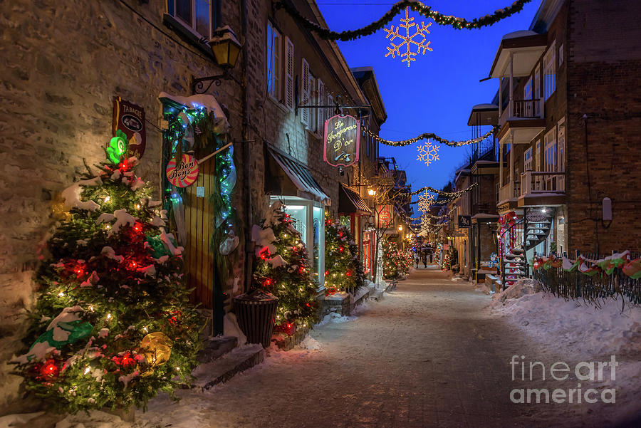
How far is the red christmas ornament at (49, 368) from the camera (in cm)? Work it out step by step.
Opposite edges: (40, 368), (59, 368)
True span ≈ 15.7 cm
Apparent span = 59 − 40 = 19 px
Focal length ≈ 450 px
Distance = focal length × true span ÷ apparent span = 450 × 15.7 ÷ 19 = 371.8 cm
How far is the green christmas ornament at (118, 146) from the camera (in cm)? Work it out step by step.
Opposite edges: (126, 134), (109, 160)
True span ≈ 33.2 cm
Apparent span = √((126 − 109)² + (160 − 134)²) = 31 px
Distance = focal length × true span ÷ apparent span = 450 × 33.2 ÷ 31 = 481.9 cm
